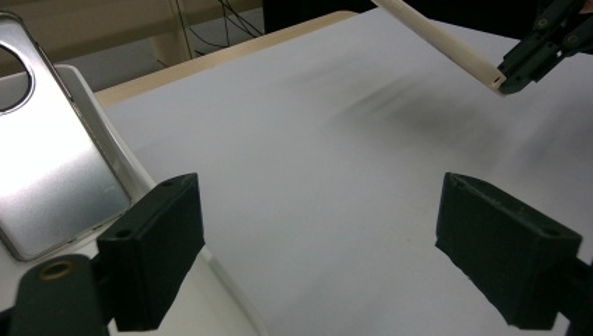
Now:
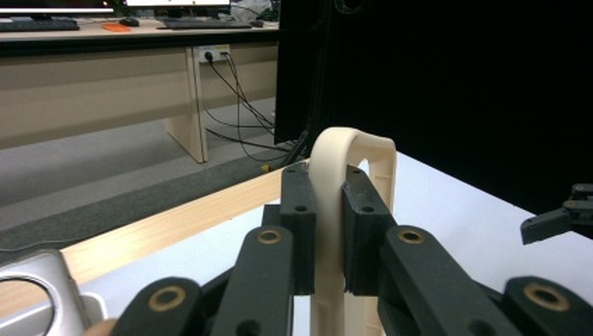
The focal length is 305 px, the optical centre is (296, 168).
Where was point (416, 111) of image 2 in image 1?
out of view
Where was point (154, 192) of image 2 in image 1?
hidden
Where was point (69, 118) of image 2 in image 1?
[49, 42]
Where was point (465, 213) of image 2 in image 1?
hidden
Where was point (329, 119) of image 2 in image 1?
hidden
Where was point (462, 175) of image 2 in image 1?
hidden
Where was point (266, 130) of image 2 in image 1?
hidden
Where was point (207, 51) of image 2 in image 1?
out of view
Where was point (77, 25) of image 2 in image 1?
out of view
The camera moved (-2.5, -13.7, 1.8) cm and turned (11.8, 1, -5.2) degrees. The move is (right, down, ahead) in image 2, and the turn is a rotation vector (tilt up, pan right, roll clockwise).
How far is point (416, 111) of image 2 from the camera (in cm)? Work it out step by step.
Same point in image 1: out of view, so can't triangulate
Estimated depth ~ 113.6 cm
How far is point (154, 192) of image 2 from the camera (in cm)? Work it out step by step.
Same point in image 1: hidden, so can't triangulate
Estimated depth ~ 156.7 cm
